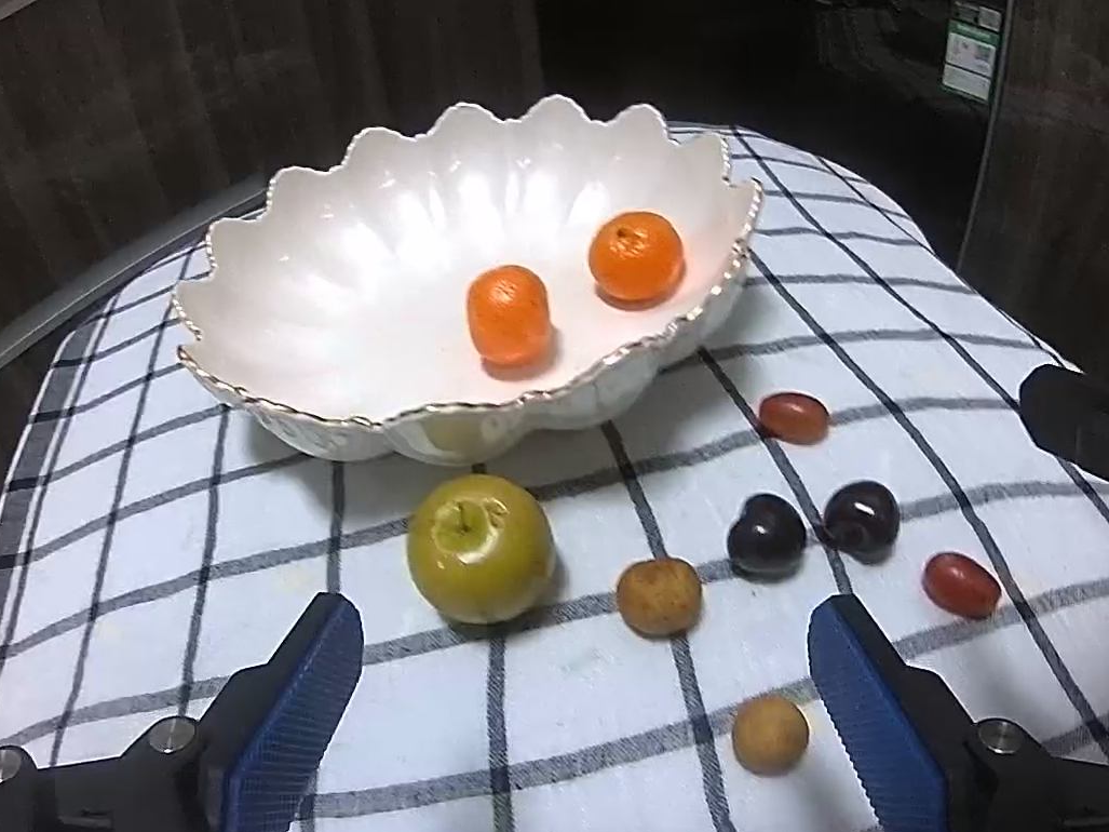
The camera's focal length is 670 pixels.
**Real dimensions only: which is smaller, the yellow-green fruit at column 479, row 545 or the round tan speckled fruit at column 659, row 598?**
the round tan speckled fruit

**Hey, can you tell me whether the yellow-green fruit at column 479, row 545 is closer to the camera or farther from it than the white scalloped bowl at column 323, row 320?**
closer

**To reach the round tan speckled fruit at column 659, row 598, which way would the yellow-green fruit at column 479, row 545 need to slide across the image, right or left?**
right

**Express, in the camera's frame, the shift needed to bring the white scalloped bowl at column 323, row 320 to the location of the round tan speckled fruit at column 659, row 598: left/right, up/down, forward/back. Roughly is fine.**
right by 16 centimetres / down by 11 centimetres / back by 14 centimetres

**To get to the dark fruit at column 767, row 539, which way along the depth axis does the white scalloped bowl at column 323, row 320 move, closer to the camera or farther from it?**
closer

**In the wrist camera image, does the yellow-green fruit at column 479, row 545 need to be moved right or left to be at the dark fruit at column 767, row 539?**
right

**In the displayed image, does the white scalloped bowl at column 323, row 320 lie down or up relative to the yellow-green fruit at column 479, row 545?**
up

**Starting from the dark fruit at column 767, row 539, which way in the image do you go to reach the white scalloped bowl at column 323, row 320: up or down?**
up

